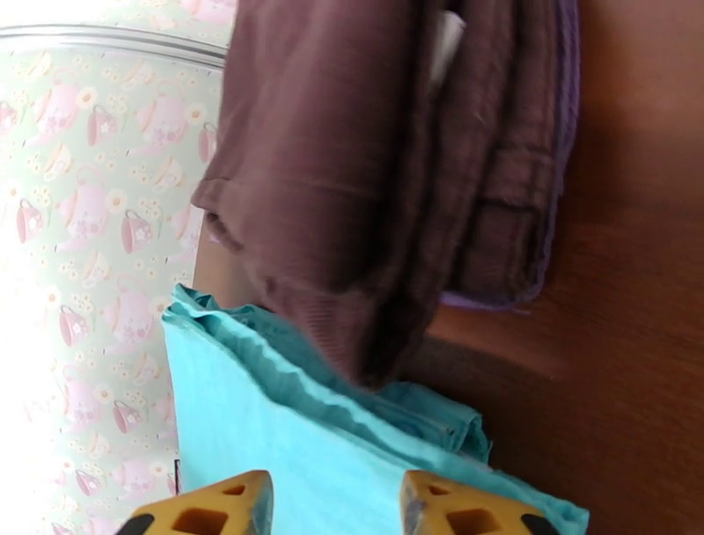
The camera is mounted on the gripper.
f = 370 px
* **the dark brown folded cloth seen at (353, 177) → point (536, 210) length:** 42 millimetres
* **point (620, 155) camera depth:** 81 millimetres
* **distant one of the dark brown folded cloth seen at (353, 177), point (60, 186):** point (60, 186)
